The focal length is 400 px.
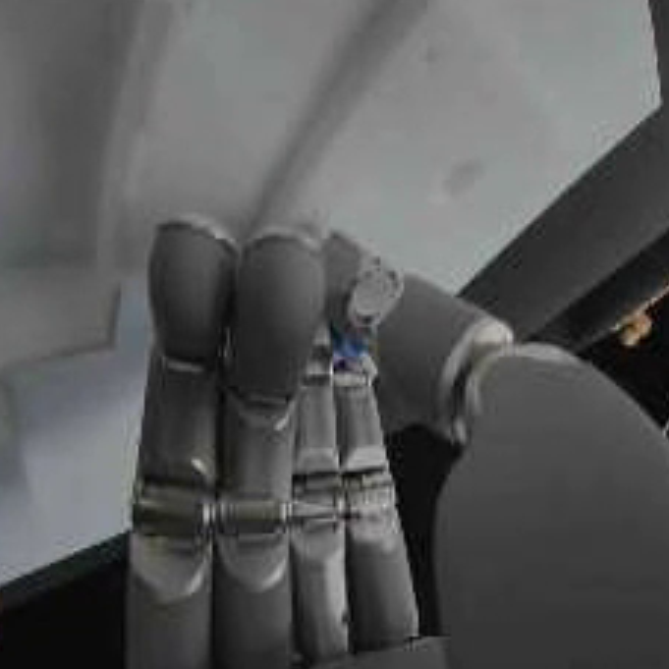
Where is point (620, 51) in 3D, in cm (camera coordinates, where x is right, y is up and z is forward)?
(9.4, 8.6, 10.5)

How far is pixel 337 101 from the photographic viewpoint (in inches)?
3.50

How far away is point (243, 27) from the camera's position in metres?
0.07

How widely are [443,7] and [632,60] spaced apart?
0.311 ft

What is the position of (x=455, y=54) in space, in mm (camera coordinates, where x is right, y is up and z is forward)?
(27, 56, 87)

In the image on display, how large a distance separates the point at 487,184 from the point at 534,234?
108mm

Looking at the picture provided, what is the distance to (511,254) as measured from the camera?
0.796ft

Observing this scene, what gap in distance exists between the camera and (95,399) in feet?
0.45

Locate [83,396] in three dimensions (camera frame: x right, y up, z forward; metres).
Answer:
(-0.092, -0.015, 0.131)

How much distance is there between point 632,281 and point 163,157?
1449 mm

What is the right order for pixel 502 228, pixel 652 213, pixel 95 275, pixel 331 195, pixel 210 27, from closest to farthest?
1. pixel 210 27
2. pixel 95 275
3. pixel 331 195
4. pixel 502 228
5. pixel 652 213

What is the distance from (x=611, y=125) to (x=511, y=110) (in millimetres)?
78

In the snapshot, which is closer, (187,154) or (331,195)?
(187,154)

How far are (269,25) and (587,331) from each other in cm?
142.4

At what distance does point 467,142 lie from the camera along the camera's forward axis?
0.12 metres

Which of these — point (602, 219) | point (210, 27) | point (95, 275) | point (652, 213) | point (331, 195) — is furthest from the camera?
point (652, 213)

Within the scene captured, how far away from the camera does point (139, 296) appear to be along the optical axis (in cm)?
11.2

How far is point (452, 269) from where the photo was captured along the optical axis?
207 mm

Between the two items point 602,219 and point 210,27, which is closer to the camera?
point 210,27

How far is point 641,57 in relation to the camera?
4.32 inches

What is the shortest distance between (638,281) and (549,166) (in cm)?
131.0

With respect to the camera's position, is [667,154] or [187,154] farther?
[667,154]

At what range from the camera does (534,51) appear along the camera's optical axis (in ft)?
0.32
